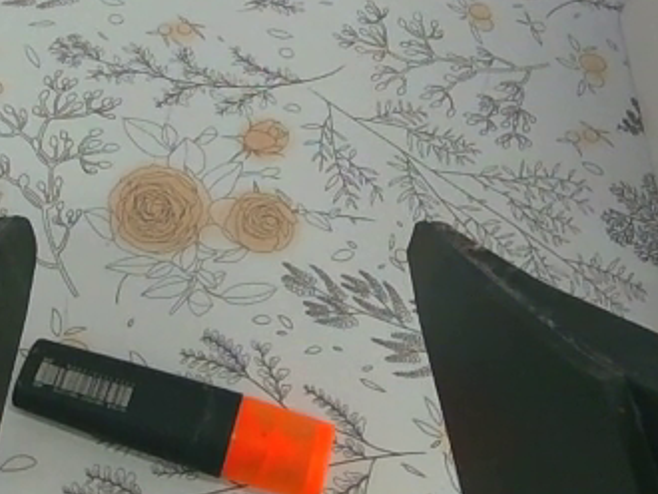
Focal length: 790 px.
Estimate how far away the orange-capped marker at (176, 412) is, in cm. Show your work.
Actual size ≈ 2.7 cm
Opposite edges: (163, 459), (187, 377)
Apparent size = √((187 − 163)² + (459 − 377)²) = 85 px
Depth = focal length × actual size / apparent size = 790 × 2.7 / 85 = 25.1 cm
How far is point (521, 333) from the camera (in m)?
0.097
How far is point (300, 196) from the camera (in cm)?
31.7
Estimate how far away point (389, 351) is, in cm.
28.6
